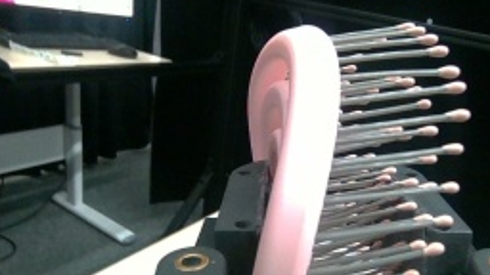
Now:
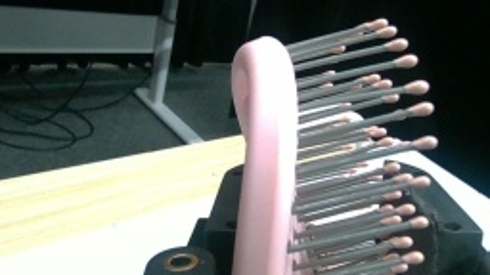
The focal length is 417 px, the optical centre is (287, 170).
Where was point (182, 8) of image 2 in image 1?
[86, 115]
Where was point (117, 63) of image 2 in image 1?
[29, 174]
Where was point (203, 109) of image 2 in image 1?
[125, 199]
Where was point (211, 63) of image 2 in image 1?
[125, 151]
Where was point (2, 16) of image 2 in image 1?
out of view
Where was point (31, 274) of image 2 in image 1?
out of view
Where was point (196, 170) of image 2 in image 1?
out of view
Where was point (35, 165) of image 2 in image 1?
out of view
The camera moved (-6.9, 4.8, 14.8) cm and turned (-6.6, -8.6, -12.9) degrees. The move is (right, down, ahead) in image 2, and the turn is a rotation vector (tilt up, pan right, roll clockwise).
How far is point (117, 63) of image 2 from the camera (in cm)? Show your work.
Match in image 1: (29, 174)
Lens distortion: small
Corrected for the turn = (29, 174) rotated by (6.6, 8.6, 12.9) degrees = (116, 80)
Parallax in y = 80 - 63 = 17 px
Pixels from centre = 80 - 170 = -90 px
Depth = (focal length * move down - pixels from centre * move ahead) / parallax = (417 * 4.8 - (-90) * 14.8) / 17 = (2001.6 - (-1332)) / 17 = 3333.6 / 17 = 196.1 cm
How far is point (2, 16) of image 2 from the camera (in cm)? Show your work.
Match in image 1: out of view, so can't triangulate
Estimated depth: about 129.4 cm
